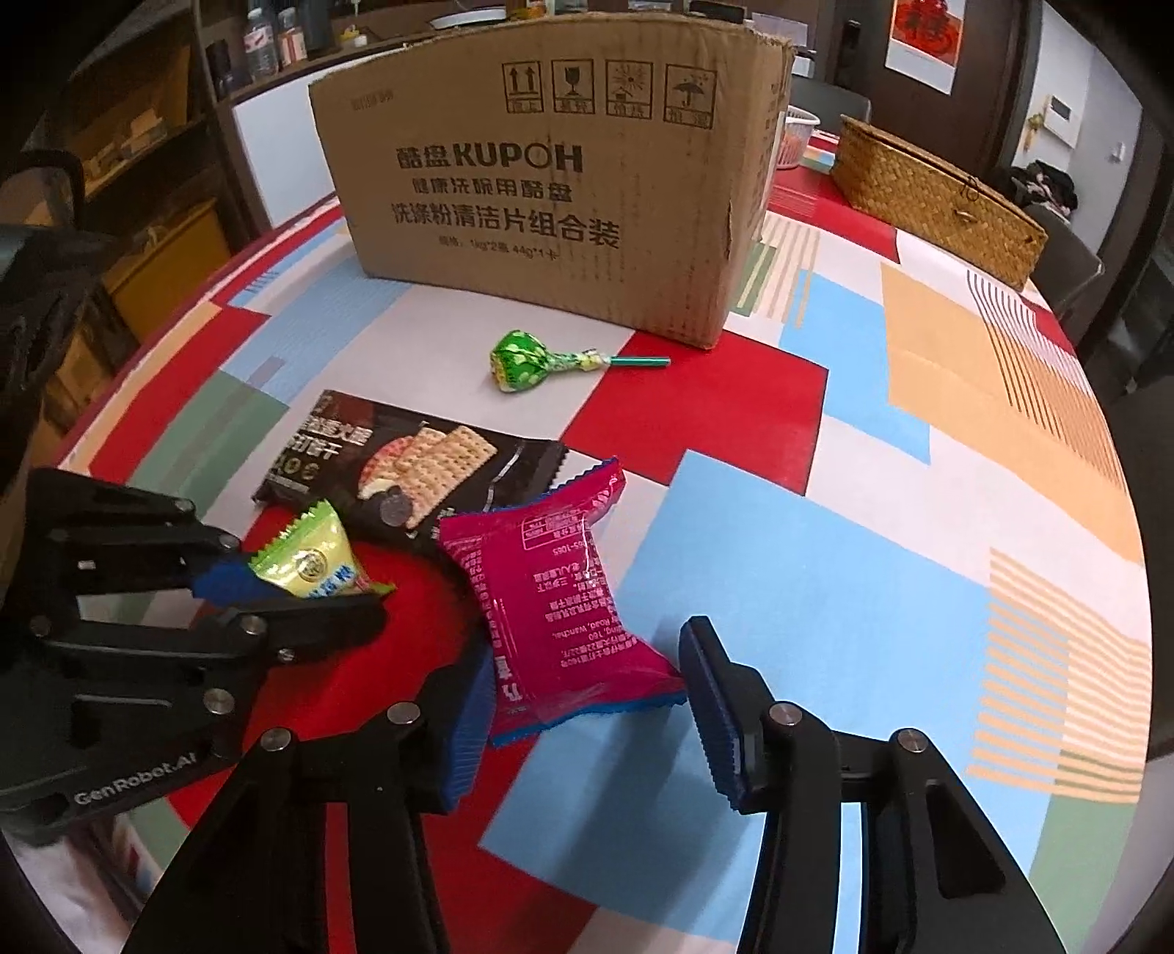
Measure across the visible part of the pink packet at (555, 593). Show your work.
True size ≈ 5.7 cm
Opposite edges: (532, 502), (587, 712)
Size in pixels = √((587 − 532)² + (712 − 502)²) = 217 px
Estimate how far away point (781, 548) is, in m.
0.15
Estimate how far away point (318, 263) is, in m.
0.28
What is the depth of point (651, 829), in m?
0.10
